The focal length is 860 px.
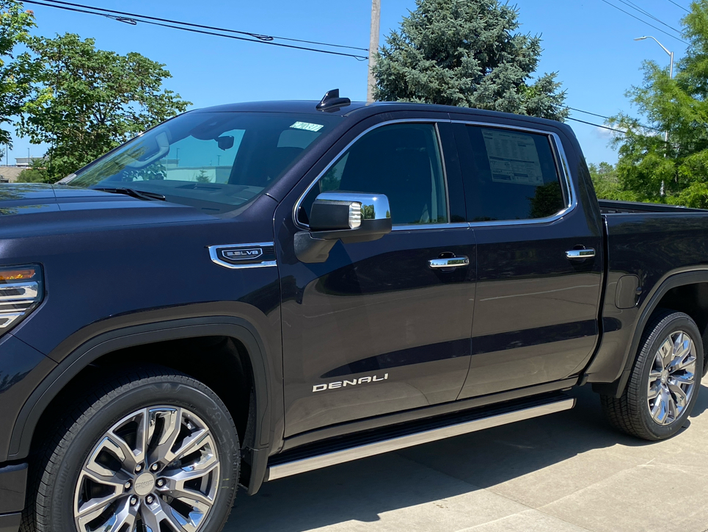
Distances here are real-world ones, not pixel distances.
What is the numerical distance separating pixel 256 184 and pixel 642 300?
9.44ft

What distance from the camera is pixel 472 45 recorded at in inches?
931

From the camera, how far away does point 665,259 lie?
572cm

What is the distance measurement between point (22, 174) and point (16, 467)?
4050cm

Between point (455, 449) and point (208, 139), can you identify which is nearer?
point (208, 139)

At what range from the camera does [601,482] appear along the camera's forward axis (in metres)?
5.19

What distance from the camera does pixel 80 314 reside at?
2.97 meters

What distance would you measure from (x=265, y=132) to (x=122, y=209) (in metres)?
1.07

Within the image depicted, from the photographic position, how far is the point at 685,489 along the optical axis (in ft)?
16.9

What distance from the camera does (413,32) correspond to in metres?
23.9

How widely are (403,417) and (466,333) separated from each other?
536 millimetres

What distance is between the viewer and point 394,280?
402 centimetres

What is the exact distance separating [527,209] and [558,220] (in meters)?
0.23

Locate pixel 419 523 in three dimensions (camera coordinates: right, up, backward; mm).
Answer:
(321, -1282, -4323)

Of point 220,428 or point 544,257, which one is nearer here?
point 220,428

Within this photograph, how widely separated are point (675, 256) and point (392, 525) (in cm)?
277

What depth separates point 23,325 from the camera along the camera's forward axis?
2.85m

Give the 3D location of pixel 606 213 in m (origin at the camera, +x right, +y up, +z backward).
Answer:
(1.56, 0.32, -5.58)

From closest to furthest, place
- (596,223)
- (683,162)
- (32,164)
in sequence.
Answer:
(596,223), (32,164), (683,162)

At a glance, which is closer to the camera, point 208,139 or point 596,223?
point 208,139

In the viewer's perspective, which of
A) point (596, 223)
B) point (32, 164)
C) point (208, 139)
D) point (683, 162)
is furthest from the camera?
point (683, 162)

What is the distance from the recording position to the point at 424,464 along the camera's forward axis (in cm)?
528

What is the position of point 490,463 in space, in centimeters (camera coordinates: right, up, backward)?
(84, -122, -542)
